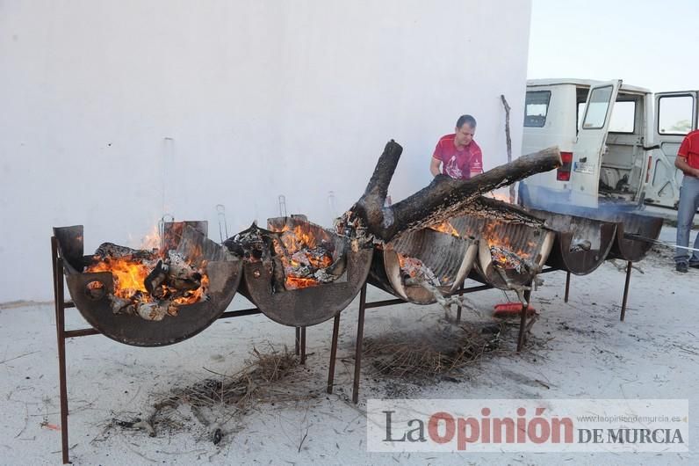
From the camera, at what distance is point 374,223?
274 cm

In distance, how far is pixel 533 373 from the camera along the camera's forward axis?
10.6 feet

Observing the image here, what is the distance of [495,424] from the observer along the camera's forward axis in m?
2.66

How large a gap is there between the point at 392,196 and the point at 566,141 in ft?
9.11

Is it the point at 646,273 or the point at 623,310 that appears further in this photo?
the point at 646,273

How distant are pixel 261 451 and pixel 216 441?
22 cm

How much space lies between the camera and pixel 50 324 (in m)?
3.65

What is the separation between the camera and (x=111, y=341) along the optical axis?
11.3 feet

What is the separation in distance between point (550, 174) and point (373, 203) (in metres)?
4.70

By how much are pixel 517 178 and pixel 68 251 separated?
2450 millimetres

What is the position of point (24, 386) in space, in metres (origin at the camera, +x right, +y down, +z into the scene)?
(-1.80, 0.85, 2.82)

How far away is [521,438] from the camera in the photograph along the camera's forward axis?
8.39 ft

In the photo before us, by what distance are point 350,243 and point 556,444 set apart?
56.0 inches

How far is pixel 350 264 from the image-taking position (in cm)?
249

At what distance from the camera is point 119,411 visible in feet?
8.61

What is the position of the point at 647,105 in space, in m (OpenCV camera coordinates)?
(4.26, -1.81, 7.29)

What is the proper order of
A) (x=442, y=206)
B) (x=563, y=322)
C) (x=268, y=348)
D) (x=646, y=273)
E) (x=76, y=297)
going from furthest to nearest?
(x=646, y=273), (x=563, y=322), (x=268, y=348), (x=442, y=206), (x=76, y=297)

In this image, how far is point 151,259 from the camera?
261 centimetres

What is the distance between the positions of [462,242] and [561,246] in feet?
2.45

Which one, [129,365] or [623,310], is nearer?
[129,365]

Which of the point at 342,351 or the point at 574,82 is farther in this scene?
the point at 574,82

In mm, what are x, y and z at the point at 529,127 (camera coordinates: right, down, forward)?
(2478, -1453, 7016)

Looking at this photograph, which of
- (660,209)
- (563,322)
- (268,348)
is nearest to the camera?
(268,348)
